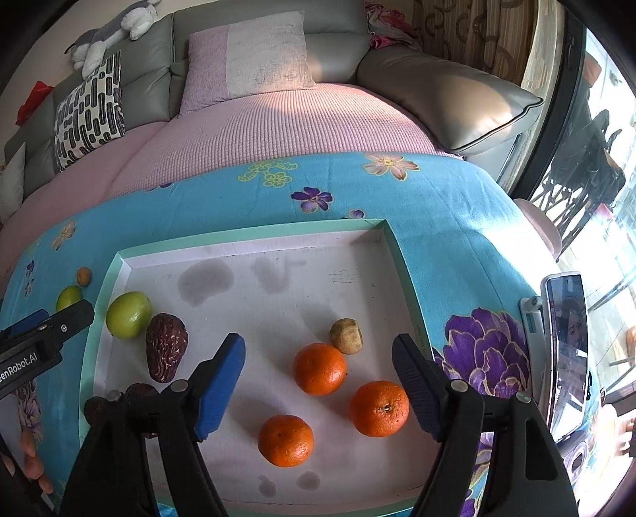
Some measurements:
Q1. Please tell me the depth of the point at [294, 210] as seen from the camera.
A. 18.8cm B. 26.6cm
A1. B.

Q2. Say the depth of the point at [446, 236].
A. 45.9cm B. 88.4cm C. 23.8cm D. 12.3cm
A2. C.

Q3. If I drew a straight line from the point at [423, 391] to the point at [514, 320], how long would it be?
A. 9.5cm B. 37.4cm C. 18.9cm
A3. C.

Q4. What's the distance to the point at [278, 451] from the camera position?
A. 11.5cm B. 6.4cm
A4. A.

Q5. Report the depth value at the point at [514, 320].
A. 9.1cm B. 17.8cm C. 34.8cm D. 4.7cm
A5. B.

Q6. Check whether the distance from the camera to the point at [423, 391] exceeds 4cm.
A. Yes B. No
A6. A.

